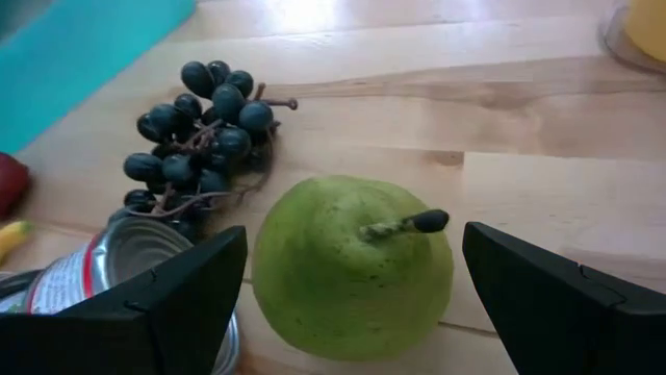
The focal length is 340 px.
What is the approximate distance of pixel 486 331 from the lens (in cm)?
14.8

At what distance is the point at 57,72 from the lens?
0.270 metres

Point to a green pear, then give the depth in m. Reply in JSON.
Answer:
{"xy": [349, 273], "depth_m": 0.091}

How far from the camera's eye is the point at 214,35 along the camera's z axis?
0.908 feet

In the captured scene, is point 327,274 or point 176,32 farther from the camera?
point 176,32

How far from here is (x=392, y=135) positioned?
19.6 cm

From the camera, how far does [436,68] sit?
20.5cm

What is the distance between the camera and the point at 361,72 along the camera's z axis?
219mm

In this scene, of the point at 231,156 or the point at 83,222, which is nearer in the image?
the point at 231,156

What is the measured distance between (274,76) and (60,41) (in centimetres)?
16.9

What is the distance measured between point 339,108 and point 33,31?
0.230m

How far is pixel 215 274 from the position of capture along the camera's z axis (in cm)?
8.3

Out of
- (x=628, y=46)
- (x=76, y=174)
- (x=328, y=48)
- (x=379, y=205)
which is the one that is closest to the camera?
(x=379, y=205)

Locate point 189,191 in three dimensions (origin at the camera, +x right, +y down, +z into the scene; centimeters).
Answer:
(-8.0, 0.4, 19.1)

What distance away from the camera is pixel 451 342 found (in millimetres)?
149

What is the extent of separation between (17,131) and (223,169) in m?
0.225

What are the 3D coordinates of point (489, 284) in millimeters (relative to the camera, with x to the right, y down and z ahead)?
(43, 27, 92)

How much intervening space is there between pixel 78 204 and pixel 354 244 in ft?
0.832
